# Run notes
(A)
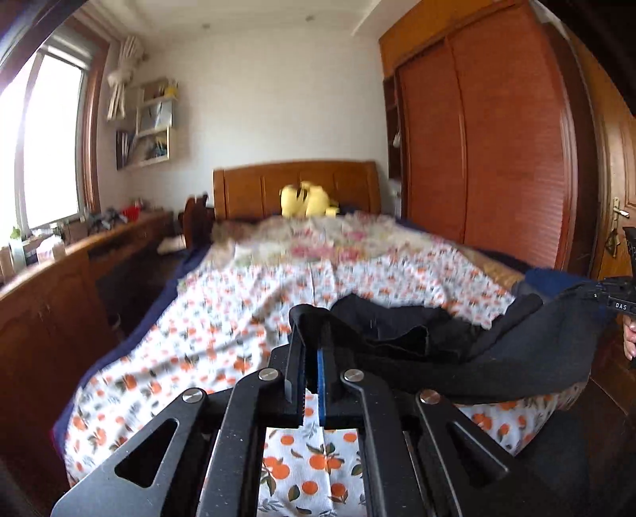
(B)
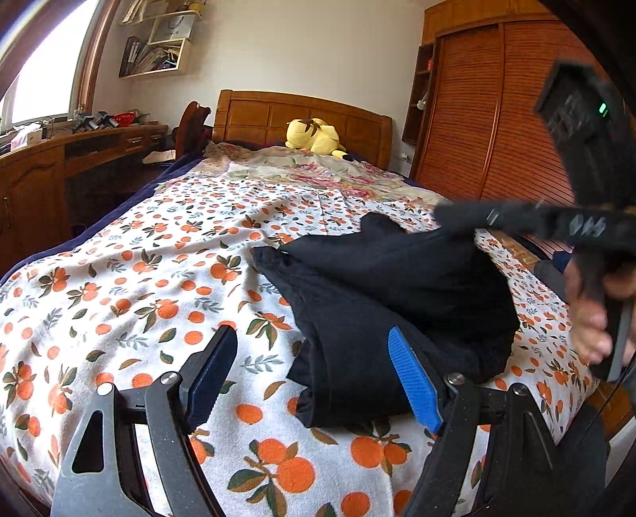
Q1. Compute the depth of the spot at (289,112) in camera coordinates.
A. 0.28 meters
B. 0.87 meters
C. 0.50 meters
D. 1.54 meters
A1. D

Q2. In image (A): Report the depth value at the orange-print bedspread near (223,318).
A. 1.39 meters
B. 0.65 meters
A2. B

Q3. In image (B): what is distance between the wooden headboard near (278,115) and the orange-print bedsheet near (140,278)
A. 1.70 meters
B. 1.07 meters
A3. A

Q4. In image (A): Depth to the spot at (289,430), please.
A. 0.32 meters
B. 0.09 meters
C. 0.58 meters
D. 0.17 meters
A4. A

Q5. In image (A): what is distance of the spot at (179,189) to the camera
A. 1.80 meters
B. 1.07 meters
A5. A

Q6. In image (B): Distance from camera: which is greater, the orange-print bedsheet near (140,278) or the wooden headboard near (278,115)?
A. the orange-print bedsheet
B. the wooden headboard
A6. B

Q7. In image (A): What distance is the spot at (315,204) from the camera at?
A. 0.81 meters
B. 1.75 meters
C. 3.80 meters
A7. B

